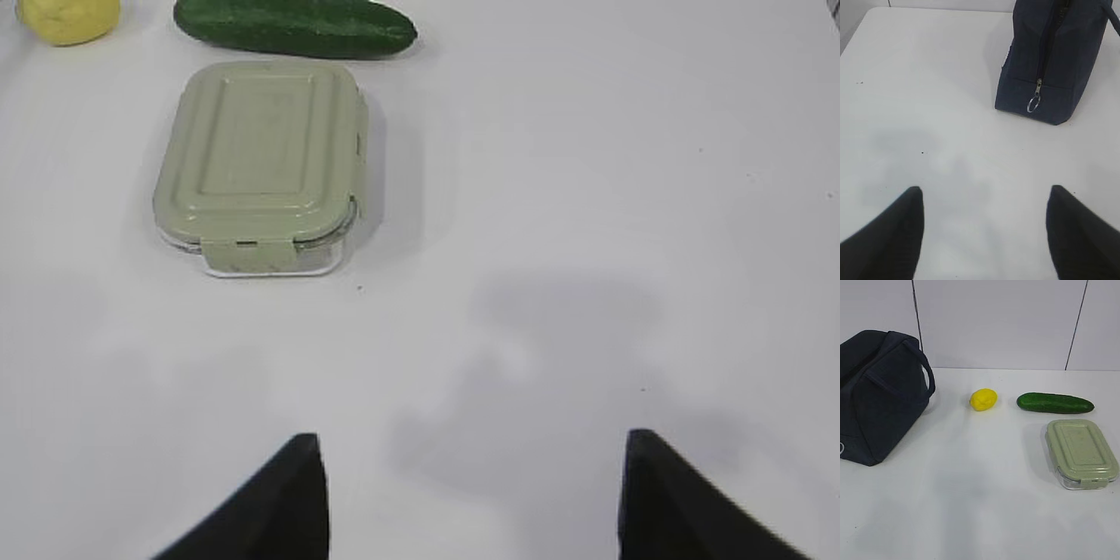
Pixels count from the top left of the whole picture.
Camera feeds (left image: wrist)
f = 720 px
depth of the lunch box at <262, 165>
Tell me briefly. The distance between the lens and the lunch box at <262, 165> is 39.4 cm.
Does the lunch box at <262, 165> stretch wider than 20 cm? no
